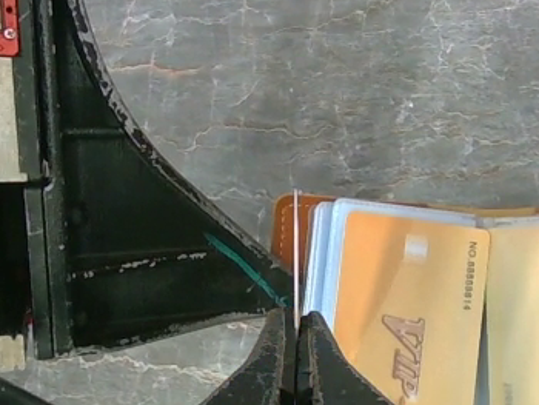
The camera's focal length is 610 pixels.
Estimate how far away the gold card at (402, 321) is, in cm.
22.0
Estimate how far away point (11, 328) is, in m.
0.148
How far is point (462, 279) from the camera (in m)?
0.218
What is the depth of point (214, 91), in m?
0.297
